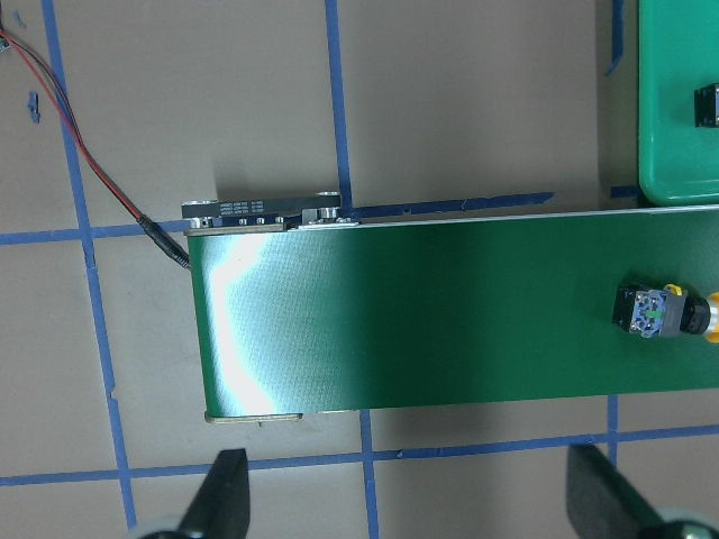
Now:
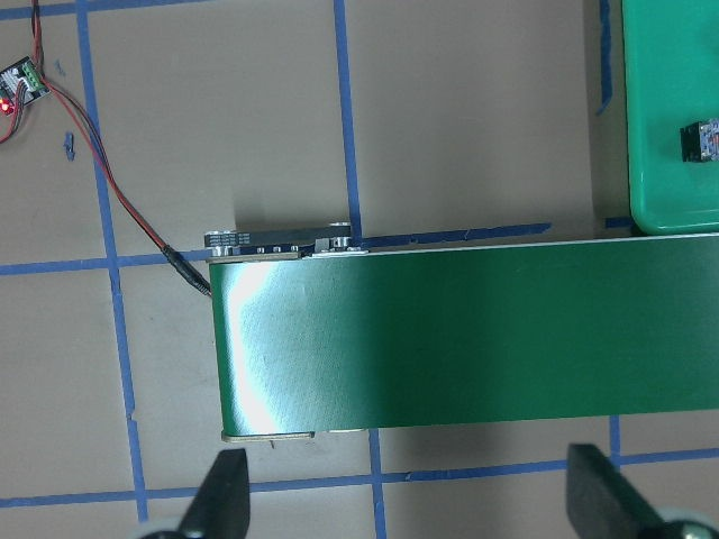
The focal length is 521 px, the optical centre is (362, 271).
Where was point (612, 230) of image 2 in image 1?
[618, 200]
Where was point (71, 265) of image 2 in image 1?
[41, 236]
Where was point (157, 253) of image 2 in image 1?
[133, 223]
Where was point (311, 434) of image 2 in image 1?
[300, 415]
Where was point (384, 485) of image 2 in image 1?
[376, 463]
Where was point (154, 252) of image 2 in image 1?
[129, 222]
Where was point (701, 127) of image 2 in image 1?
[717, 89]
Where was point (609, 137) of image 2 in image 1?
[618, 100]
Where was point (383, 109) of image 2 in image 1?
[375, 67]
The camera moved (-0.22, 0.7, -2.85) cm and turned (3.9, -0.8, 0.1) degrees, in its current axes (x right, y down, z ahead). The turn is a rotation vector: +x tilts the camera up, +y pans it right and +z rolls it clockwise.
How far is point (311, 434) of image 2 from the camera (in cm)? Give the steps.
In image 1: (300, 415)
Lens distortion: small
Without the rotation = (300, 415) rotated by (-3.9, 0.8, -0.1) degrees = (306, 454)
Parallax in y = 454 - 434 = 20 px
Pixels from centre = 454 - 271 = 183 px
Depth = (focal length * move down - pixels from centre * move ahead) / parallax = (521 * 0.7 - 183 * (-2.85)) / 20 = (364.7 - (-521.55)) / 20 = 886.25 / 20 = 44.3 cm
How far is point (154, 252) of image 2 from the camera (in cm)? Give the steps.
In image 1: (129, 222)
Lens distortion: small
Without the rotation = (129, 222) rotated by (-3.9, 0.8, -0.1) degrees = (139, 258)
Parallax in x = 139 - 154 = -15 px
Pixels from centre = 139 - 362 = -223 px
Depth = (focal length * move right - pixels from centre * move ahead) / parallax = (521 * (-0.22) - (-223) * (-2.85)) / (-15) = (-114.62 - 635.55) / (-15) = -750.17 / (-15) = 50.0 cm
